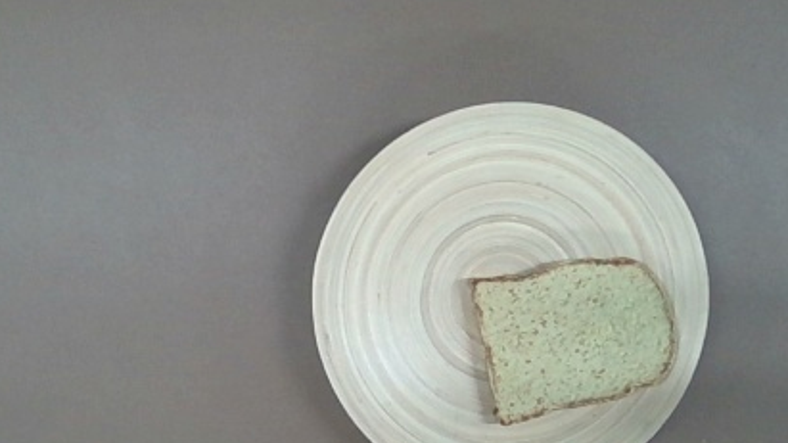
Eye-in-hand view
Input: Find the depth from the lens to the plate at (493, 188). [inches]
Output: Around 22.8 inches.
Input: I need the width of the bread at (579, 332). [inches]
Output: About 5.6 inches, judging by the image.
